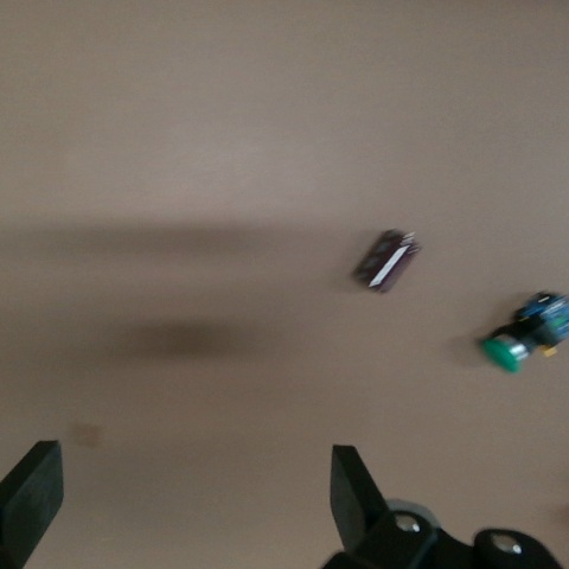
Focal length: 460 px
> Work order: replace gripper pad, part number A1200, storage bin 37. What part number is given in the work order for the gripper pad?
The part number is A1200.
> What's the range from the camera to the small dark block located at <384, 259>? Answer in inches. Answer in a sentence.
From the look of it, the small dark block located at <384, 259> is 15.5 inches from the camera.
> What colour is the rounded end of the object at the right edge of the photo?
The rounded end is green.
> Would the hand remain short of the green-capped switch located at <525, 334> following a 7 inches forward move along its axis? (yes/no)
Yes
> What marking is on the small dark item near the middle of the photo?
A pale stripe along its length
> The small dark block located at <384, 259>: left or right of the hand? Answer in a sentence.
Aligning the TCP with the small dark block located at <384, 259> requires a shift to the right.
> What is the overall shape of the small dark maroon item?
A small rectangular block
